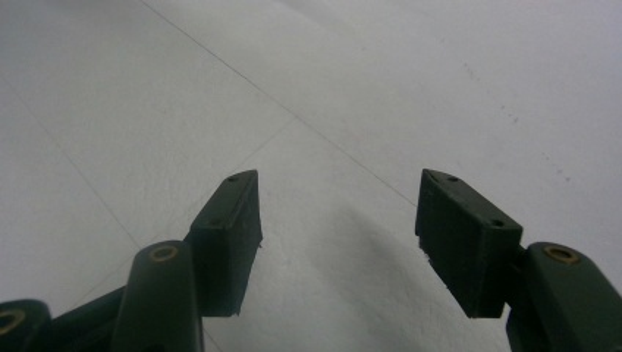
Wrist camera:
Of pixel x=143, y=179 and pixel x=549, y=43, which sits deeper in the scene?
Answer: pixel x=549, y=43
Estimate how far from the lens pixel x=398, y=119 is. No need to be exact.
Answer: ~162 mm
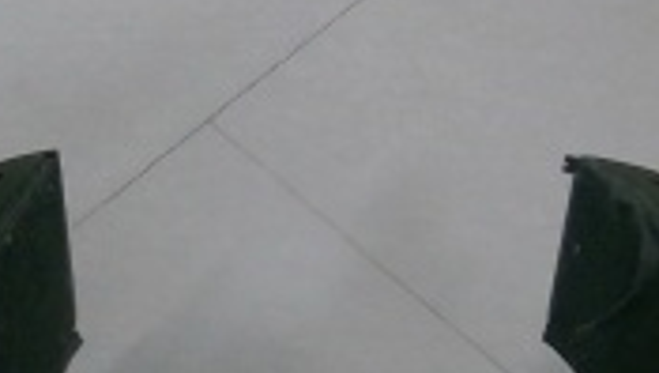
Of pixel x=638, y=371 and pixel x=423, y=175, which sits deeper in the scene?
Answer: pixel x=423, y=175
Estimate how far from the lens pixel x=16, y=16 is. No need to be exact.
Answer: ~158 mm
